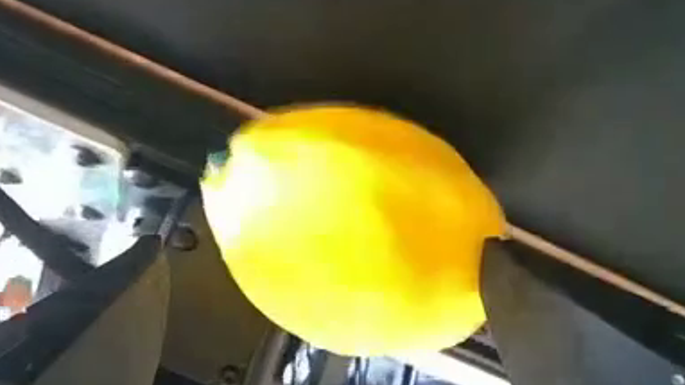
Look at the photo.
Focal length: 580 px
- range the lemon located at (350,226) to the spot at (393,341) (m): 0.026
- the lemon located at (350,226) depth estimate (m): 0.103
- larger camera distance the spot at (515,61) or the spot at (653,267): spot at (653,267)
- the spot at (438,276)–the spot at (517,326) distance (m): 0.016
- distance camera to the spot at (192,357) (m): 0.145
